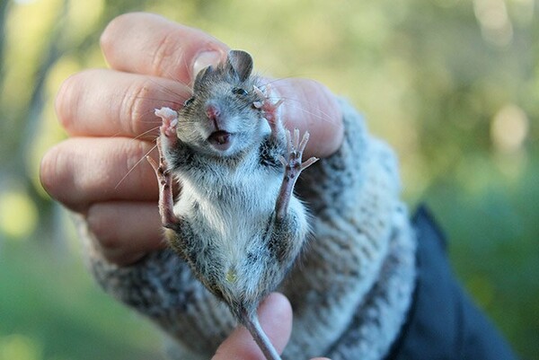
Camera-to-knitted cuff @ (341, 237) range, in cm?
Approximately 29.2 cm.
